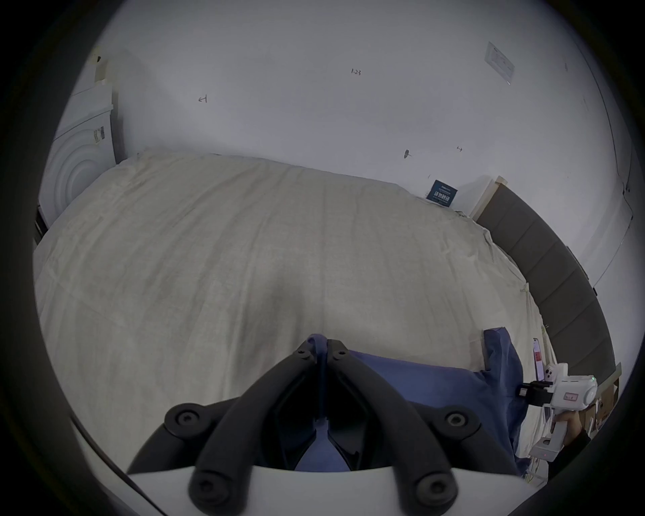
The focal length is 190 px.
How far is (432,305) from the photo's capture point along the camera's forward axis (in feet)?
1.18

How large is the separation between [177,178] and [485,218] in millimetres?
1439

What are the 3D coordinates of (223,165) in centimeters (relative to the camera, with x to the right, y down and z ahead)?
(-37.3, -34.9, 59.4)

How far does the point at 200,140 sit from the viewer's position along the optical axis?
0.67 metres

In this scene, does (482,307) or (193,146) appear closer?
(482,307)

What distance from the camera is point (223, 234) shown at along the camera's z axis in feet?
1.15

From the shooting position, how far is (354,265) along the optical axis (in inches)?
15.10

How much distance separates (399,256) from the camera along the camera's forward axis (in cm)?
44.5

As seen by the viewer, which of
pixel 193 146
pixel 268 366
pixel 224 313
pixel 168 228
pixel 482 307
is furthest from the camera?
pixel 193 146

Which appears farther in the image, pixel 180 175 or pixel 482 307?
pixel 180 175

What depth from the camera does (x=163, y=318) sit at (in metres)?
0.21

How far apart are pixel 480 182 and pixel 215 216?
1297mm

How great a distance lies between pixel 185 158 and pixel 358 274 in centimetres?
82.3

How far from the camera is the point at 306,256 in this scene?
0.37 m

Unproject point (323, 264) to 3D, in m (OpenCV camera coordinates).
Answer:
(0.001, 0.012, 0.363)

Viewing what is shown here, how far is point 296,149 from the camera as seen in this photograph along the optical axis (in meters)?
0.75

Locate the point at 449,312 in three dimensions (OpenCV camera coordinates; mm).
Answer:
(285, 122, 356)

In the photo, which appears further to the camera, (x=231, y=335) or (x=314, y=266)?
(x=314, y=266)

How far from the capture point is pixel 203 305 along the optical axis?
0.24m

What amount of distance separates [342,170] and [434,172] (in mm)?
485

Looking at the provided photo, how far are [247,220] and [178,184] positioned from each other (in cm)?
31.0

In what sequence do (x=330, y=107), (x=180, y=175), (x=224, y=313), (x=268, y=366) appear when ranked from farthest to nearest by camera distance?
1. (x=330, y=107)
2. (x=180, y=175)
3. (x=224, y=313)
4. (x=268, y=366)

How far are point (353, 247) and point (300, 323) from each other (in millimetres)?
220
